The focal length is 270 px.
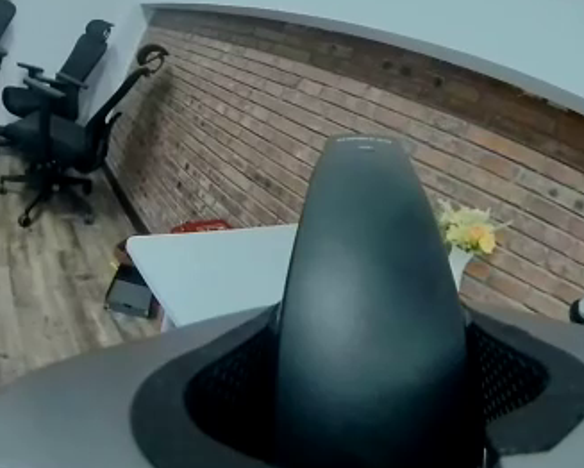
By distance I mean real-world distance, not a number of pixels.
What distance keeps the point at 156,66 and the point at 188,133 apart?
0.52 metres

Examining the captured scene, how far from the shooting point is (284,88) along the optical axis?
38.15 inches

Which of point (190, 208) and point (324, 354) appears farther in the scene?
point (190, 208)

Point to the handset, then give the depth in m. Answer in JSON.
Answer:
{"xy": [370, 327], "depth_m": 0.092}

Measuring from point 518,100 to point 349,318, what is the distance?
0.81m

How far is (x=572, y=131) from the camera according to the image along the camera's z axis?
427 millimetres

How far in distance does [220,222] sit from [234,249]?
0.57m

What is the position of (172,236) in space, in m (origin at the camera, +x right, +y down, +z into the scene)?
(-0.242, 0.010, 0.557)

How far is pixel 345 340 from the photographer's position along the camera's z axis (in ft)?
0.30

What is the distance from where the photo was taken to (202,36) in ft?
4.28

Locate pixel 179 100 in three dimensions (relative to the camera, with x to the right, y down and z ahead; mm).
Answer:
(-667, -713, 1409)

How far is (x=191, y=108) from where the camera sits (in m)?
1.33

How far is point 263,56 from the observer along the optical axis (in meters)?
1.03

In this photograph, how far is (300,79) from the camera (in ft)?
3.03

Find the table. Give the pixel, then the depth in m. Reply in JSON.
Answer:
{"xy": [209, 254], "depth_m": 0.566}

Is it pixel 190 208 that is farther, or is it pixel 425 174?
pixel 190 208

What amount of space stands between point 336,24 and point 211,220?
0.91 meters

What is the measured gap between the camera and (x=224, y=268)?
54.7cm

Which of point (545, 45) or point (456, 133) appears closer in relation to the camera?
point (545, 45)
